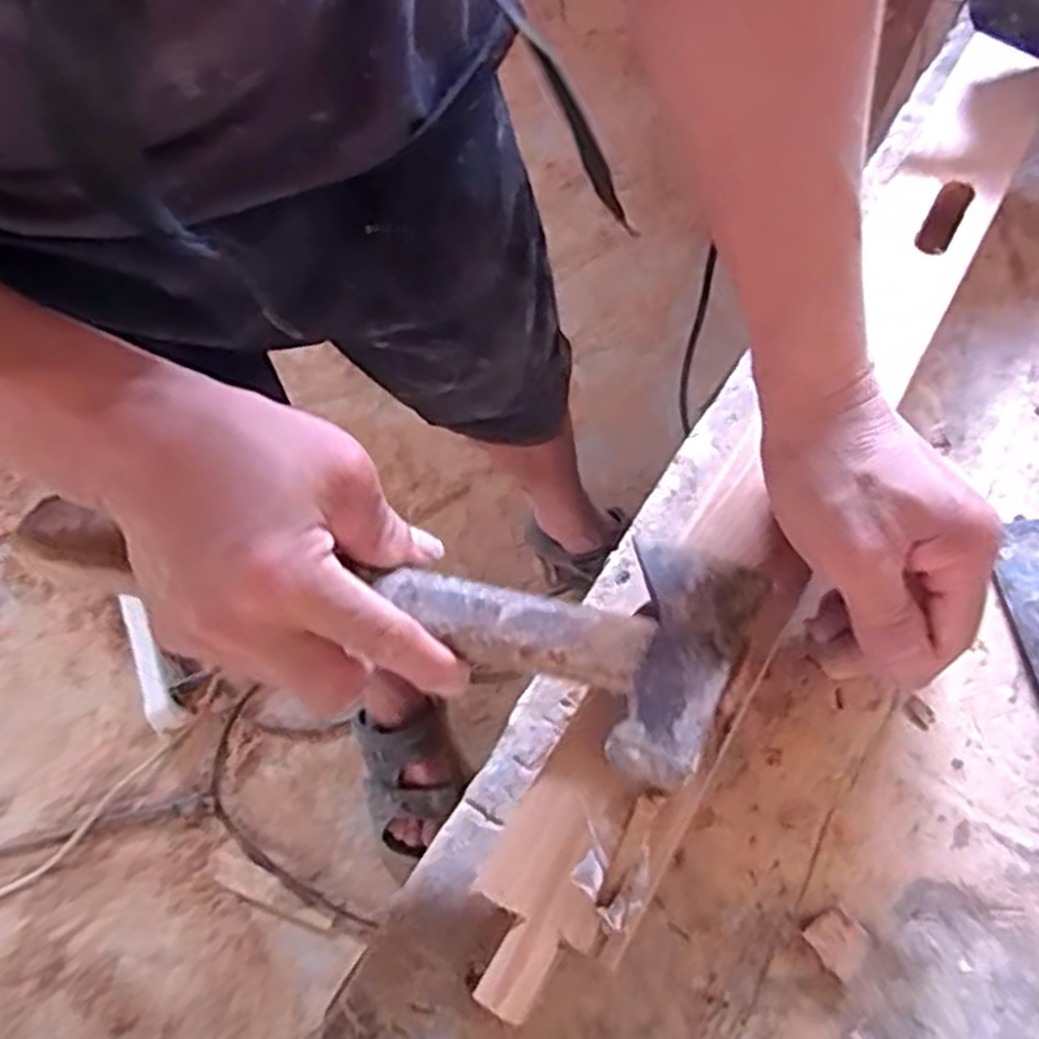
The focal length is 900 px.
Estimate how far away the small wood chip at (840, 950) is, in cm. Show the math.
Endpoints: (811, 919), (860, 973)
True size ≈ 2.9 cm
Size in the image = √((860 − 811)² + (973 − 919)²) = 73 px
Distance from the camera = focal length × true size ÷ size in the image = 900 × 2.9 ÷ 73 = 35.8 cm
